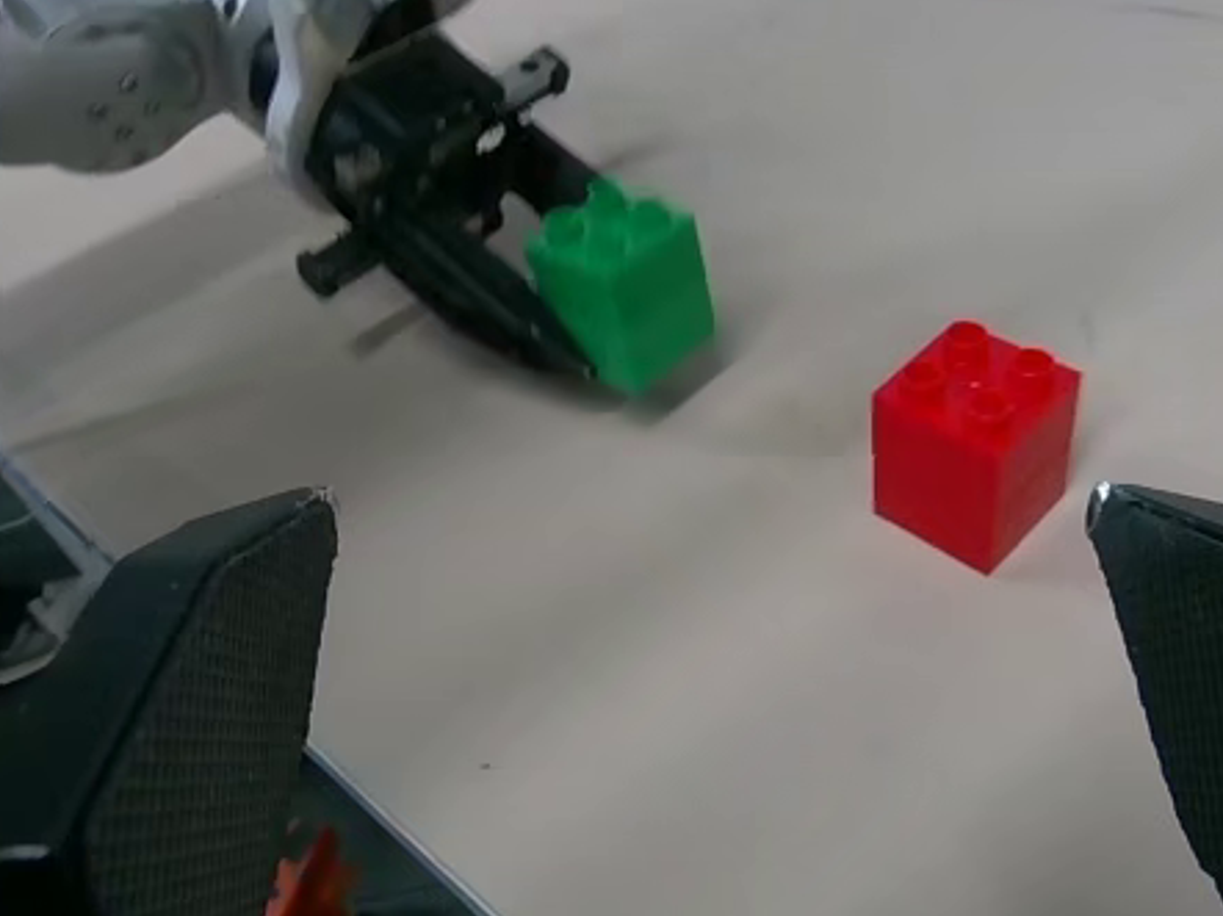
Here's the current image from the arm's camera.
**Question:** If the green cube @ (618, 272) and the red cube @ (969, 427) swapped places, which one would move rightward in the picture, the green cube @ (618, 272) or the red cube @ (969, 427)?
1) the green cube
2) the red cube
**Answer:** 1

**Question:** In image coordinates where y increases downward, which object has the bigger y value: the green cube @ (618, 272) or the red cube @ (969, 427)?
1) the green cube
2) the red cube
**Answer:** 2

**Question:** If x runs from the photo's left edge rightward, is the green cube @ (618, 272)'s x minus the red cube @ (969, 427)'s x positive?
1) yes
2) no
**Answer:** 2

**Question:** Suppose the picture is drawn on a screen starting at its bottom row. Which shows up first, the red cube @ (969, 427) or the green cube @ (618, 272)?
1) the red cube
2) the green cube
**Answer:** 1

